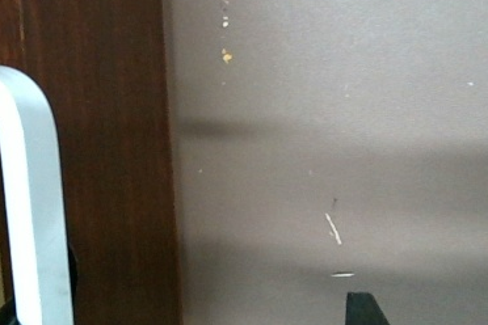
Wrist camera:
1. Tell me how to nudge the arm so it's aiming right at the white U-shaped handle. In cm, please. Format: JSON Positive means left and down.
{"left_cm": 4.1, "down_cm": -6.7}
